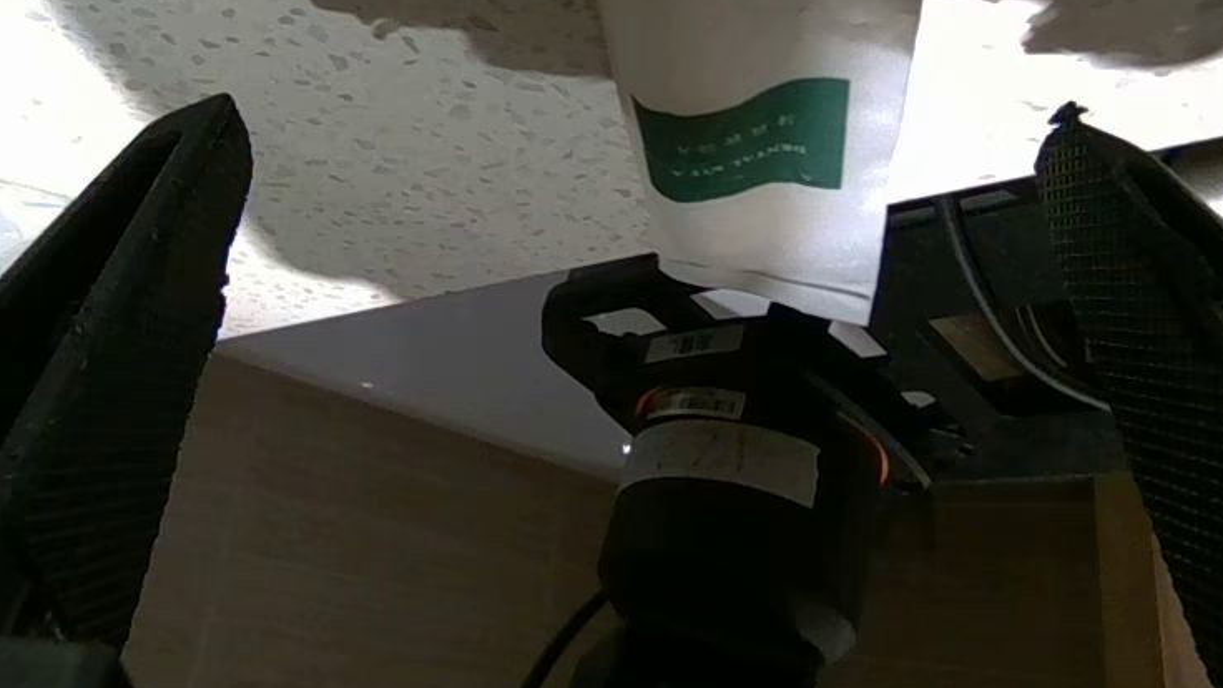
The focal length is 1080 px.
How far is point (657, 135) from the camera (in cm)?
14.0
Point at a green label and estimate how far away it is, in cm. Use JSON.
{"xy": [766, 142], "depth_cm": 14.4}
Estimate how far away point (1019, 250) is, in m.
0.280
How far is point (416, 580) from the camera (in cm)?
160.4
